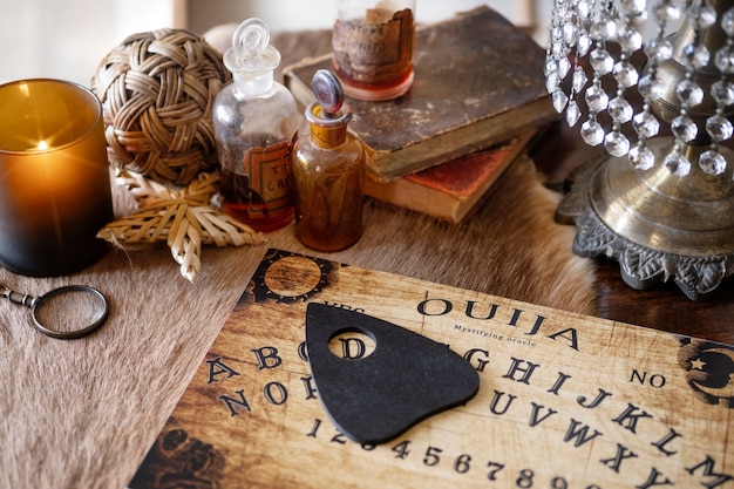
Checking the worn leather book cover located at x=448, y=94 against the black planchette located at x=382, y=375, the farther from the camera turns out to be the worn leather book cover.
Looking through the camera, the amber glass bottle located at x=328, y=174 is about 100 centimetres away.
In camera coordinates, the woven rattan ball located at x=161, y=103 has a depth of 102 centimetres.
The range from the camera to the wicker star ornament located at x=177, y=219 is 103 centimetres.
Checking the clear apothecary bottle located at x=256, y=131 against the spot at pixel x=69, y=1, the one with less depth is the clear apothecary bottle located at x=256, y=131.
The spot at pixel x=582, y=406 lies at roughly 91 centimetres from the camera.
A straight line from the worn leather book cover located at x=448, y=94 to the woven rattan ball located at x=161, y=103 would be 24 centimetres long.
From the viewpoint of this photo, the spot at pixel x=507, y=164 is 112 centimetres away.
